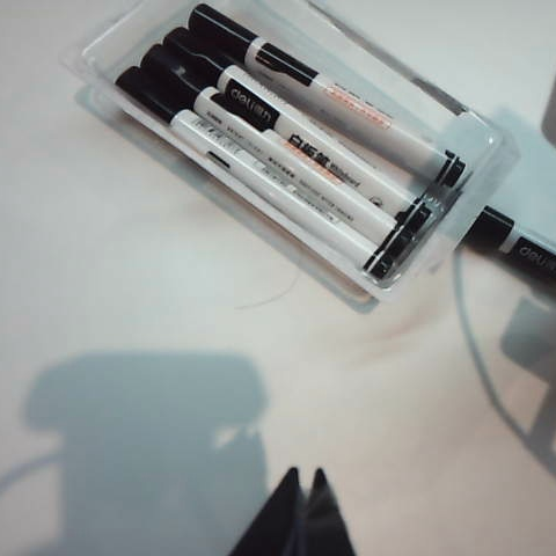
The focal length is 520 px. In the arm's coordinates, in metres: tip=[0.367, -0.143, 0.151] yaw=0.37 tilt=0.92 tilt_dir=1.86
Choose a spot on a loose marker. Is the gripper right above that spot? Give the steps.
Loose marker: pixel (519, 246)
Spot straight below the gripper: (295, 499)
Error right in the picture ≈ 0.093 m
Error up in the picture ≈ 0.108 m
Picture right, in the arm's axes = (cos(yaw), sin(yaw)) = (cos(0.37), sin(0.37)) = (0.932, 0.362)
Picture up, in the arm's axes = (-sin(yaw), cos(yaw)) = (-0.362, 0.932)
Move = error right × picture right + error up × picture up = 0.093 × (0.932, 0.362) + 0.108 × (-0.362, 0.932) = (0.048, 0.134) m
Target = tip + move = (0.367, -0.143) + (0.048, 0.134) = (0.415, -0.009) m
Distance to move = √(0.048² + 0.134²) = 0.142 m
Lined up (within 0.02 m)? 0.142 ≥ 0.02, so no
